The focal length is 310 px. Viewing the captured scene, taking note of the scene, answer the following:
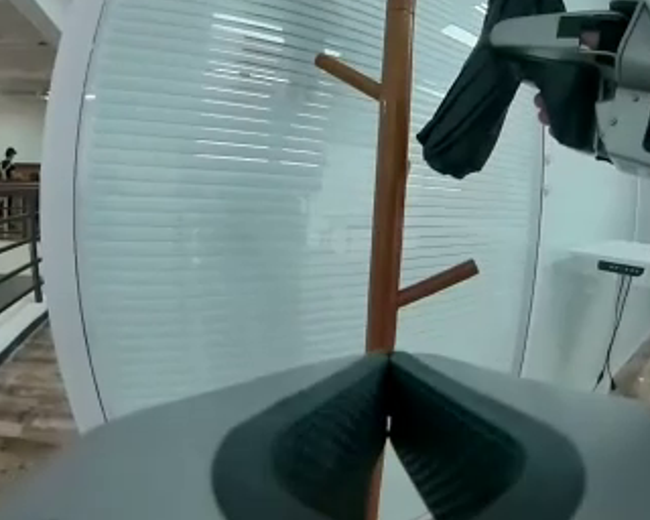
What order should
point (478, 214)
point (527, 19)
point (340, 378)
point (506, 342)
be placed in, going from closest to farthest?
point (340, 378), point (527, 19), point (478, 214), point (506, 342)

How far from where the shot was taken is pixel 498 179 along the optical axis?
2.142ft

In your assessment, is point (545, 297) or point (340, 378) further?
point (545, 297)

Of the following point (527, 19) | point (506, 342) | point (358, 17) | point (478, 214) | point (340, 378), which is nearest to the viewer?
point (340, 378)

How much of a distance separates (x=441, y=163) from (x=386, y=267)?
114 millimetres

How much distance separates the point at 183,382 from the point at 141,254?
0.745 feet

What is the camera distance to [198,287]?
0.489 m

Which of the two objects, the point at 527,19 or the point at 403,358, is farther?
the point at 527,19

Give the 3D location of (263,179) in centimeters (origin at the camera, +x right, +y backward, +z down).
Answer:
(-10.2, -48.3, -12.6)

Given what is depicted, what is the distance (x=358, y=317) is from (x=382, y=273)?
12.42 inches

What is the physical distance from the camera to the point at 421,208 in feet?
1.955

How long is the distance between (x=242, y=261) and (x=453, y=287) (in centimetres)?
46.3

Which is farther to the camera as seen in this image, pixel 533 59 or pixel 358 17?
pixel 358 17

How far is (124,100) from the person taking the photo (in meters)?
0.383

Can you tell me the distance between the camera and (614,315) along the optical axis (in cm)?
106.7

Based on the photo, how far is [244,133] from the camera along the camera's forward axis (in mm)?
455

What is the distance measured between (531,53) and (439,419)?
0.257 m

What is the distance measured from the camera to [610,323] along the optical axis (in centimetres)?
106.0

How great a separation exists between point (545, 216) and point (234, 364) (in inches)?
33.89

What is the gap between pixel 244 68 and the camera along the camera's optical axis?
426 mm

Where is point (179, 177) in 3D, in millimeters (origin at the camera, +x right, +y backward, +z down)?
(-221, -440, -116)

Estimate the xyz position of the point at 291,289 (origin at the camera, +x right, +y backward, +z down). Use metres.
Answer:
(-0.058, -0.542, 0.051)

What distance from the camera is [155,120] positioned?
0.407 metres
